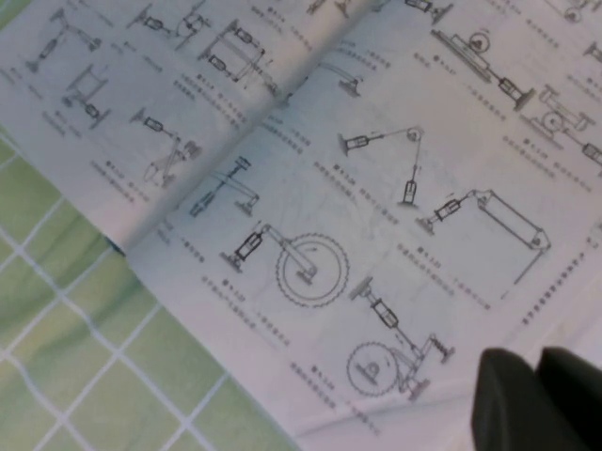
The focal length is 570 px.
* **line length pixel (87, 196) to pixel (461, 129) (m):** 0.188
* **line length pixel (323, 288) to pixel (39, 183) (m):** 0.174
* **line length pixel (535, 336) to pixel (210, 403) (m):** 0.151
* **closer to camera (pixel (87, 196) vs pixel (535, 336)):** pixel (535, 336)
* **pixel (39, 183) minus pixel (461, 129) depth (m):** 0.044
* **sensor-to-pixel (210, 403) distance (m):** 0.272
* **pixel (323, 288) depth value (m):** 0.261
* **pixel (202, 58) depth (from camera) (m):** 0.303
